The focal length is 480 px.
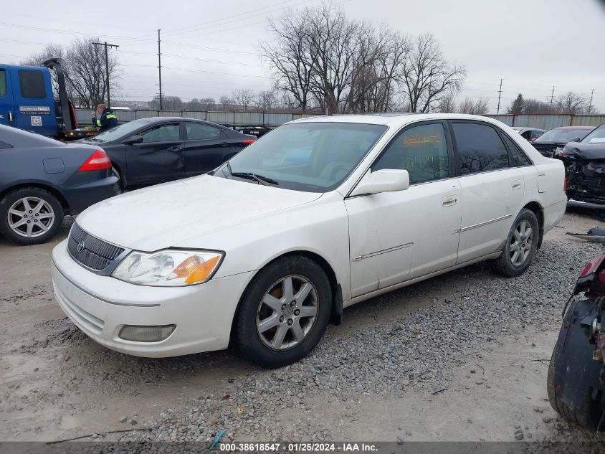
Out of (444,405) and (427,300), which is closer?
(444,405)

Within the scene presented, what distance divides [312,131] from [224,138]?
218 inches

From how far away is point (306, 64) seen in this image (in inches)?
2137

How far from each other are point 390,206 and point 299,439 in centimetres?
177

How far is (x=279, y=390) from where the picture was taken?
2910 millimetres

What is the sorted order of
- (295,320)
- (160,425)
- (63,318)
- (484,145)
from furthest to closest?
(484,145), (63,318), (295,320), (160,425)

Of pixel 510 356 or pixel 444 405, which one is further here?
pixel 510 356

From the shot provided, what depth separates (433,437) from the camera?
2.56 m

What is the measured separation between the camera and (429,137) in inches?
164

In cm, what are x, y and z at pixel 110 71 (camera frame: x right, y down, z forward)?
(-2575, -2090, 6505)

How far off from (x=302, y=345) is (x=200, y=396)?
0.73m

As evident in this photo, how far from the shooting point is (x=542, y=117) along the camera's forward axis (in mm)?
32229

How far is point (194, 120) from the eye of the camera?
369 inches

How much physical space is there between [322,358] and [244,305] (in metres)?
0.76

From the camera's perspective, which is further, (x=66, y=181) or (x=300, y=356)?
(x=66, y=181)

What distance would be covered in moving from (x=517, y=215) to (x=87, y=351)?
399 cm

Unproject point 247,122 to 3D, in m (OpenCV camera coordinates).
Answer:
(-4.57, -8.74, 40.43)

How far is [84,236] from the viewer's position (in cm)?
319

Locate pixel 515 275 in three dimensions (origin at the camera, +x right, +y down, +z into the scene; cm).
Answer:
(217, 50, 494)

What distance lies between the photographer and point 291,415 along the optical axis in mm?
2695

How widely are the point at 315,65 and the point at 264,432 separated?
5482 cm

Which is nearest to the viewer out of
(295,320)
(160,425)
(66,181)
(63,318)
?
(160,425)

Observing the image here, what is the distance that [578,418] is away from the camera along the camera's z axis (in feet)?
7.61
